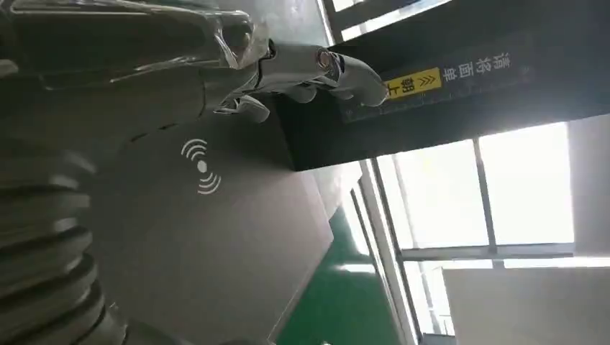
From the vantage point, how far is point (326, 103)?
42.1cm

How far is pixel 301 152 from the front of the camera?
1.518 ft
